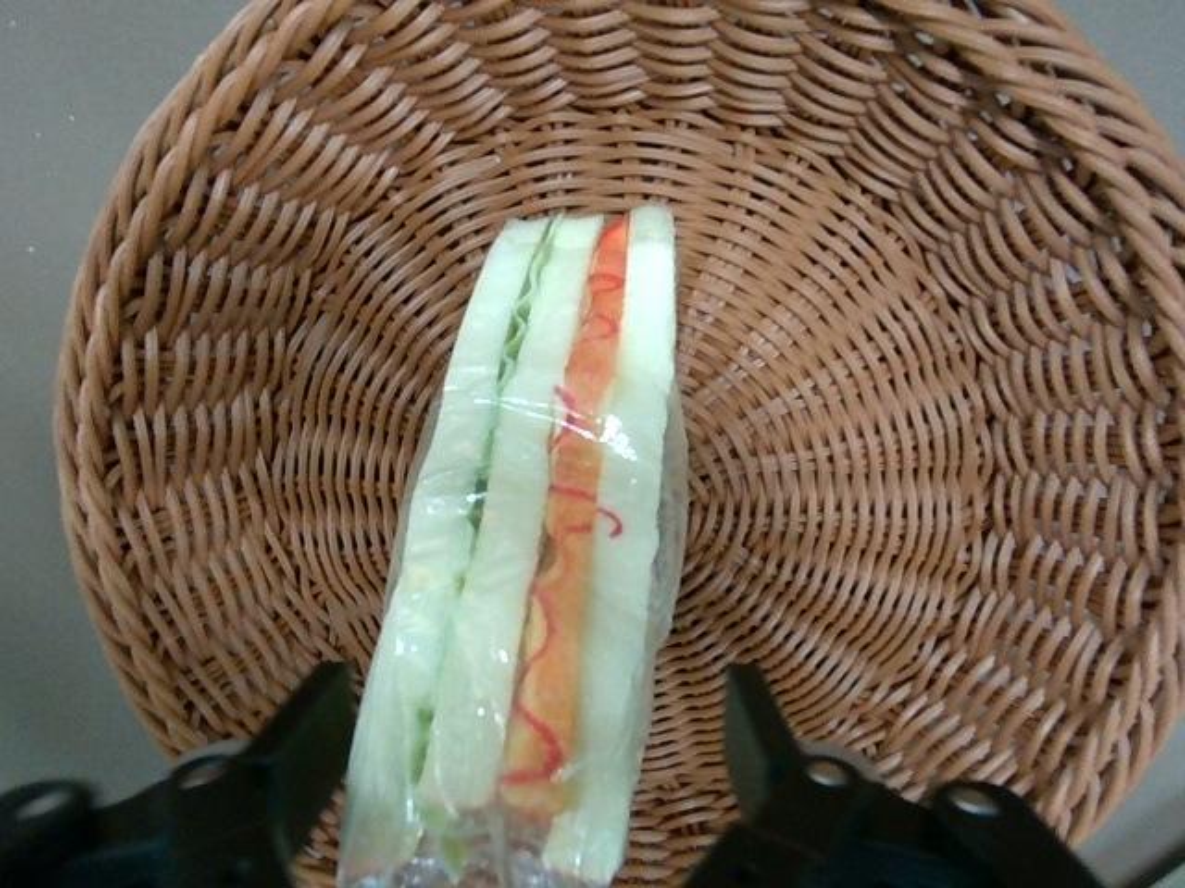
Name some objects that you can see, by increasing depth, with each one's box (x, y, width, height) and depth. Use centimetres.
- wrapped sandwich: [339, 207, 346, 679]; 12.0 cm
- brown wicker basket: [57, 0, 1128, 884]; 20.3 cm

